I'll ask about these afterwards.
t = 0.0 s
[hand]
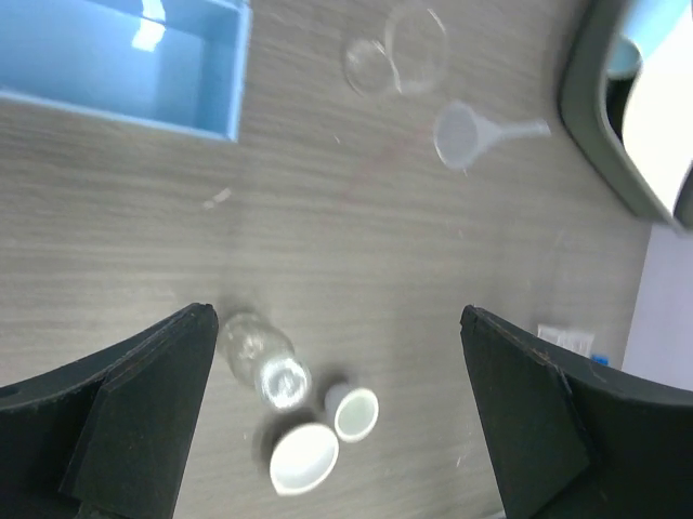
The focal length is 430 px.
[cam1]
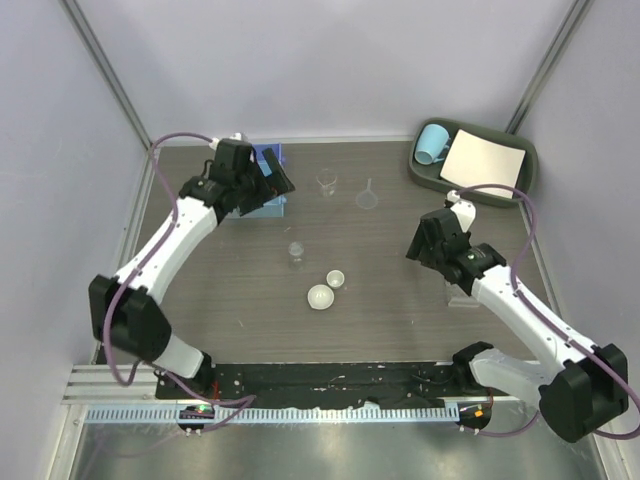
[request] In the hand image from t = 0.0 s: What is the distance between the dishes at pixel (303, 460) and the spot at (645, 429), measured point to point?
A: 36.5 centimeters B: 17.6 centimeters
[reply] A
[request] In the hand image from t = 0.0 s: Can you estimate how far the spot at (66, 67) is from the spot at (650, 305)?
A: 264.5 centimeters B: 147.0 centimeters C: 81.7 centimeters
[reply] C
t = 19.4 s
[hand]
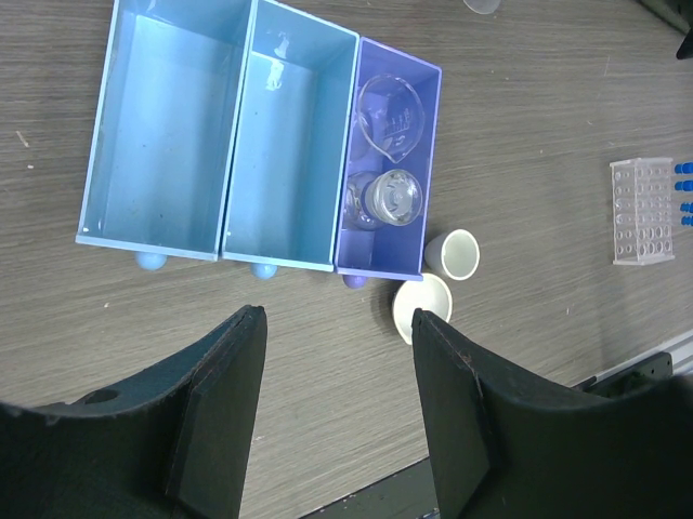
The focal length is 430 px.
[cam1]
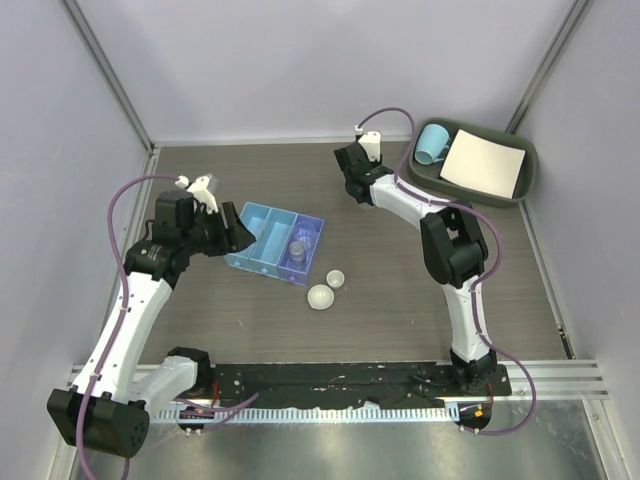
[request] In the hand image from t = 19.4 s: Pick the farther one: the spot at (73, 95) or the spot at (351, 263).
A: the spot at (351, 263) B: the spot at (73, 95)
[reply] A
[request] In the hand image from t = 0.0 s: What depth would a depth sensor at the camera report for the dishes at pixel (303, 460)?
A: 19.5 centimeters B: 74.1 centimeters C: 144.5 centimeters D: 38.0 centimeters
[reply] D
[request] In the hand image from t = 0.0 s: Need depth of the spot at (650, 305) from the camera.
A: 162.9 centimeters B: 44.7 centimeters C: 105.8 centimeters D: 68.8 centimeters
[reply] D
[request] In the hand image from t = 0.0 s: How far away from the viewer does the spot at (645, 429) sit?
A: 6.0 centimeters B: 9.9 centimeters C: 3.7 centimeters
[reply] A
